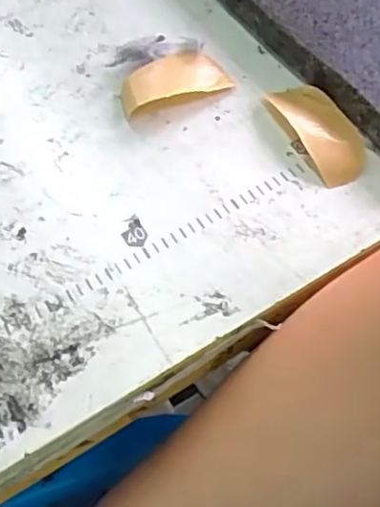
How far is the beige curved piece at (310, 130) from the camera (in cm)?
32.4
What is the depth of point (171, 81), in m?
0.340
